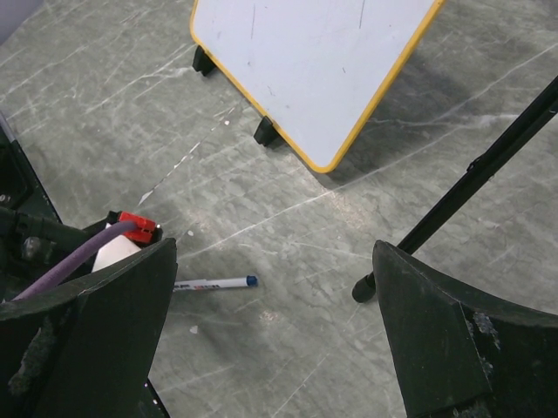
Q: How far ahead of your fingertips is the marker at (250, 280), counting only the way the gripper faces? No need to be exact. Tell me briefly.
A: Approx. 3 inches.
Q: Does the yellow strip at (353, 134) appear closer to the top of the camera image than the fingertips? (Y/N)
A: Y.
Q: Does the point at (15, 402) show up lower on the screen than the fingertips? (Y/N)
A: Y.
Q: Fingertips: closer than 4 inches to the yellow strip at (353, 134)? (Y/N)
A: N
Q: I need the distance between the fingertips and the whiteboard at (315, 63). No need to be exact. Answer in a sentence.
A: It measures 9 inches.
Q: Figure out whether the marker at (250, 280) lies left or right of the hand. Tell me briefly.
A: From what I can see, left.
